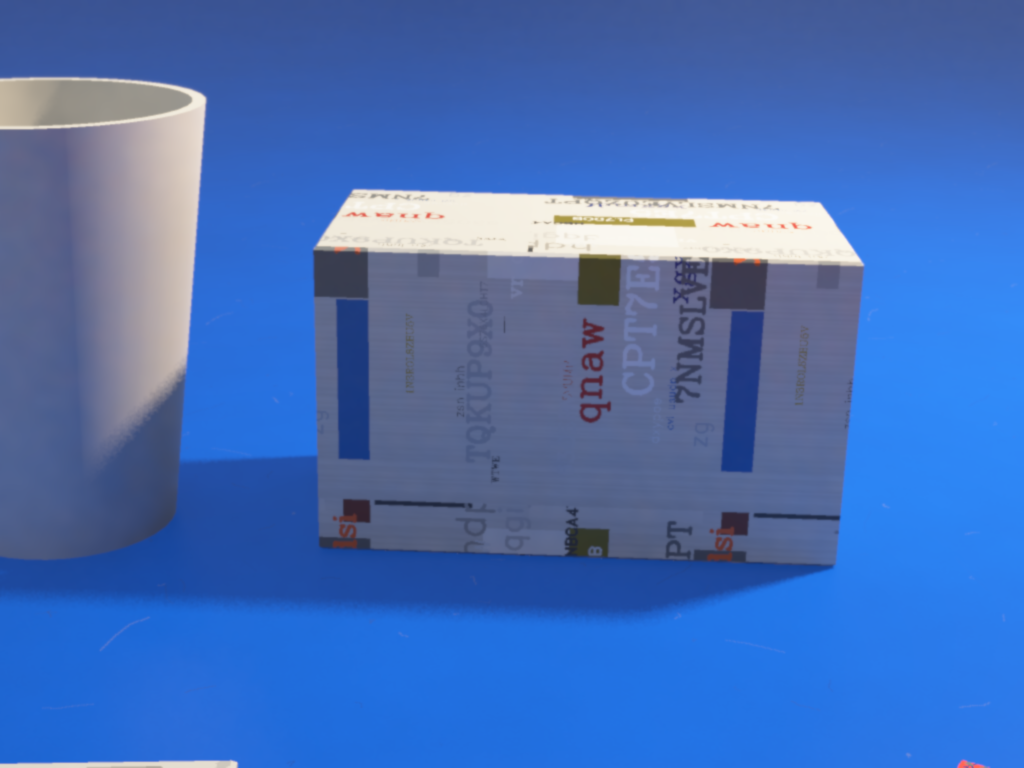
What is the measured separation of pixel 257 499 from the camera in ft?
1.362

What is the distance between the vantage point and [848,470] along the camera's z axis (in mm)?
444

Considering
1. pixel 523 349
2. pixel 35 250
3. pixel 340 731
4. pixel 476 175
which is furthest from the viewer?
pixel 476 175

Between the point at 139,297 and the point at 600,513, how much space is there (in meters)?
0.120

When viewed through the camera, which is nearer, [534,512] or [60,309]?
[60,309]

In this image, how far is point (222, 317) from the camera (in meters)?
0.575

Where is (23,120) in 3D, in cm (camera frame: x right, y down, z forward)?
(-12.5, -6.8, 40.4)

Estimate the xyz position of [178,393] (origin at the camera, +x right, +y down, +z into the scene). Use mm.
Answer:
(-82, 2, 389)

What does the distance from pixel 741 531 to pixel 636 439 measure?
35mm

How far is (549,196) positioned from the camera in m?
0.420

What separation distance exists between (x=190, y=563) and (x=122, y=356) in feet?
0.173

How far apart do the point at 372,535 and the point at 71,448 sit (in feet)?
0.243

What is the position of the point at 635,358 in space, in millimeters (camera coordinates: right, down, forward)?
(29, -6, 367)

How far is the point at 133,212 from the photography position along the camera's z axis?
13.91 inches

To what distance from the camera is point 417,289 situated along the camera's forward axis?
36.4cm

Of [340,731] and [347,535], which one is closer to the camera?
[340,731]

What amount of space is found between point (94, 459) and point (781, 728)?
0.559 feet

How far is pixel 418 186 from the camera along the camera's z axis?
2.646ft

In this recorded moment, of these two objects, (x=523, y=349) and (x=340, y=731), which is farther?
(x=523, y=349)

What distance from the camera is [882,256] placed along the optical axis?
684 millimetres

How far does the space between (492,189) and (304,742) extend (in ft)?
1.735

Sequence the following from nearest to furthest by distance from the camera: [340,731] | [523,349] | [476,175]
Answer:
[340,731], [523,349], [476,175]

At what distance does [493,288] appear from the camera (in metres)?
0.363
